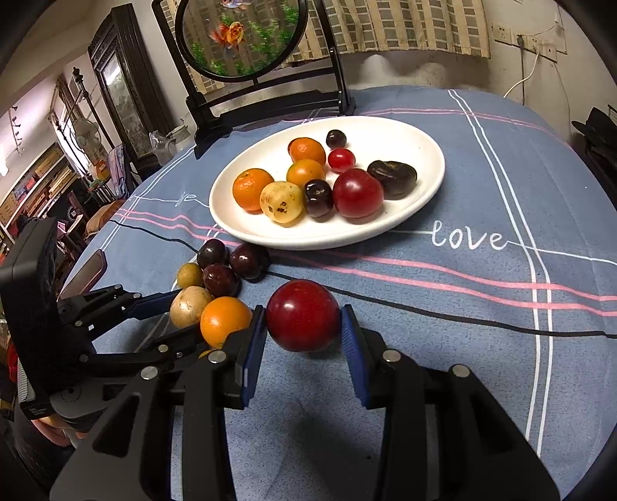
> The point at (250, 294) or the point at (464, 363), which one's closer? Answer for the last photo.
Looks like the point at (464, 363).
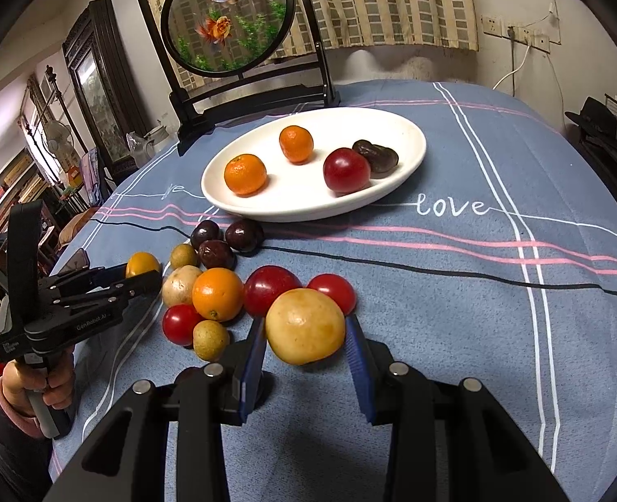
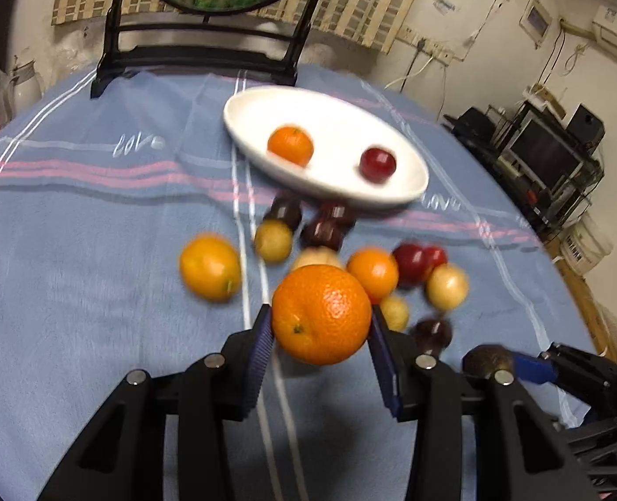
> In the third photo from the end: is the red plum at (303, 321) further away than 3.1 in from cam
Yes
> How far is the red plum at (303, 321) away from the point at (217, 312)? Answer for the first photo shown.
roughly 2.8 in
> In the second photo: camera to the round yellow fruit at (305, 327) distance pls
Looks like 4.1 in.
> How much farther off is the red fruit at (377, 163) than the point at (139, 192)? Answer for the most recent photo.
3.2 in farther.
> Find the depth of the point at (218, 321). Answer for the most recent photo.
Its depth is about 5.9 in.
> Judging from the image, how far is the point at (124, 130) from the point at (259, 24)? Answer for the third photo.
Close to 36.2 in.
